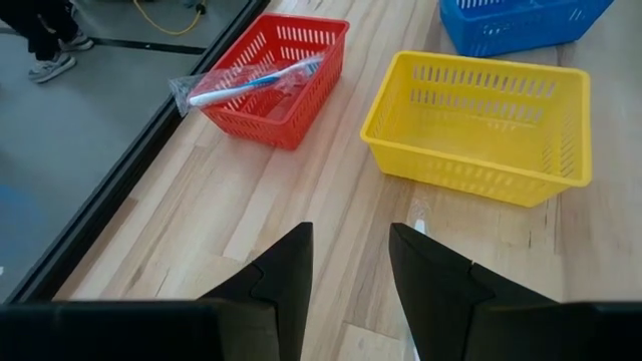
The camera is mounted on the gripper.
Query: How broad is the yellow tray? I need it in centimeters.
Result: 15.4 centimetres
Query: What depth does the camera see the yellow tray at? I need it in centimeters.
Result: 30.7 centimetres
